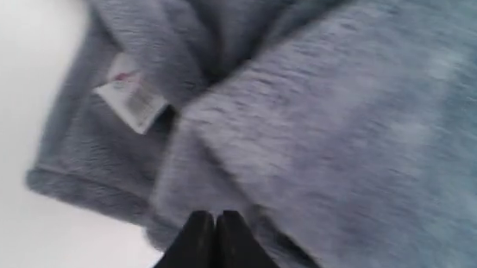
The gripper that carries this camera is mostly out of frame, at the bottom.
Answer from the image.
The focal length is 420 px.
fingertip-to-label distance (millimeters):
130
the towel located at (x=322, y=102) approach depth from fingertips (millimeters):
15
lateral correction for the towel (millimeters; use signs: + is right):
30
